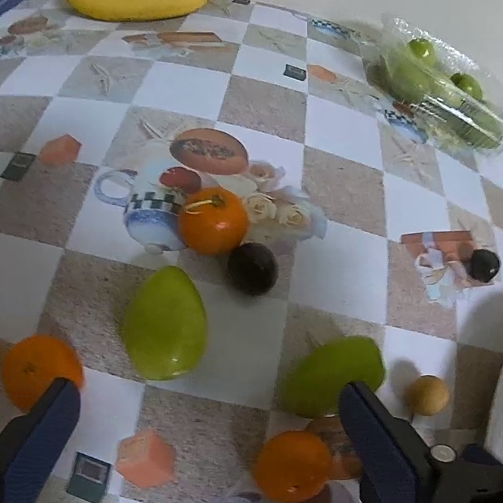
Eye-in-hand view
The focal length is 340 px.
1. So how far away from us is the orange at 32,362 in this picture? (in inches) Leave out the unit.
5.3
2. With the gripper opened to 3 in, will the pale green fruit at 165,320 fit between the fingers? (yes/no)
Yes
